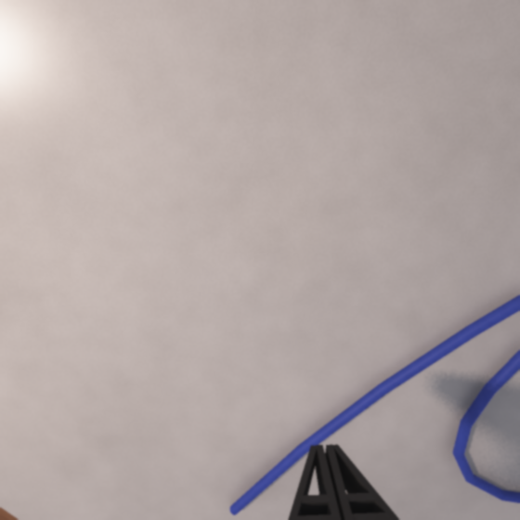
How far is pixel (75, 417) from my fingertips in centimetres? Digits only.
13.0

The gripper needs to line up with pixel (300, 104); what side-to-side move does that take in centimetres? Digits only. Positive means right.
-0.3

What's the remaining forward stroke to pixel (30, 252) in centimetres? Digits only.
6.4

Where do I need to move, side to side and up and down, to be pointing at pixel (30, 252) in centimetres? Digits only. Positive means right and up.
(-10.5, 3.7)

fingertips to pixel (300, 104), forward component along the approach axis only in centimetres? Digits only.
6.1

